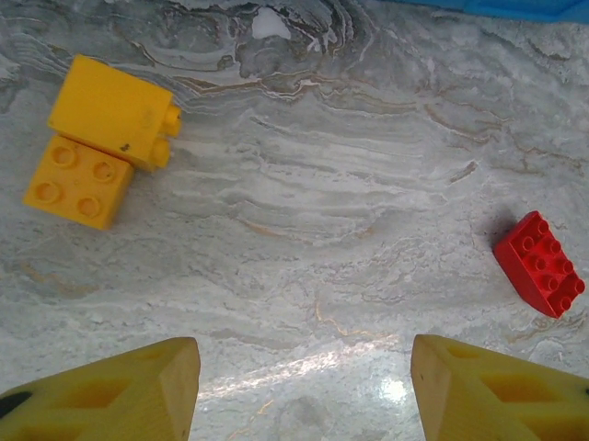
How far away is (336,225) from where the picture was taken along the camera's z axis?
20.5cm

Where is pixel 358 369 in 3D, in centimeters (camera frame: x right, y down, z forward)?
(3.4, 8.5, 20.5)

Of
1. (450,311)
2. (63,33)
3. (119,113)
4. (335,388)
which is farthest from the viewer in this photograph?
(450,311)

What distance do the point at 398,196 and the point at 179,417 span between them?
17.3 cm

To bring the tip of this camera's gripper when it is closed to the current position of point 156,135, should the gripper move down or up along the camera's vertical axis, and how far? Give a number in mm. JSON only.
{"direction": "up", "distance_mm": 70}

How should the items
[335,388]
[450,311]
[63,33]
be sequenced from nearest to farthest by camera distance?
[63,33], [335,388], [450,311]

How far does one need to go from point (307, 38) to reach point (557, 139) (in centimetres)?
19.4

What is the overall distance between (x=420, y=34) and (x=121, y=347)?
24.7 cm

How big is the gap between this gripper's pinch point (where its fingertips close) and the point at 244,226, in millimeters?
106

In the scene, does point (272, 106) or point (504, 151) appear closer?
point (272, 106)

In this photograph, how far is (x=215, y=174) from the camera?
0.186 metres

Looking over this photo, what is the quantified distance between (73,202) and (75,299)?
4.7cm

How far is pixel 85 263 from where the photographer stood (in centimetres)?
16.7

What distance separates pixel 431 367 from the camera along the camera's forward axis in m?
0.080

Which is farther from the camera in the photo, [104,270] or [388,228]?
[388,228]

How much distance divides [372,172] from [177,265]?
0.394 ft

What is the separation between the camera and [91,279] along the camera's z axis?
0.167 meters

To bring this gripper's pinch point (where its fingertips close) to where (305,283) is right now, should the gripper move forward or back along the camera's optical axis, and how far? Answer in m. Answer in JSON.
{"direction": "forward", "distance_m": 0.105}

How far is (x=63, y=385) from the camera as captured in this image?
0.067 meters

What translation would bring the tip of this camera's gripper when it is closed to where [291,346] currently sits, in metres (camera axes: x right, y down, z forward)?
(-0.005, 0.033, 0.101)

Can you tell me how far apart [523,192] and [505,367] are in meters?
0.214

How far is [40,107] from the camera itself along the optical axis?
0.537 ft

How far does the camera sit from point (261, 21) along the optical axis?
196mm

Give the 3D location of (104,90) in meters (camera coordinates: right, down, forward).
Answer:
(-0.078, -0.052, 0.143)

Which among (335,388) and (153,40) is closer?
(153,40)

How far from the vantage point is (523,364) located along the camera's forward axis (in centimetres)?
7.2

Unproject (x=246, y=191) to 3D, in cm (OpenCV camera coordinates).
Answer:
(-2.8, -1.6, 19.0)
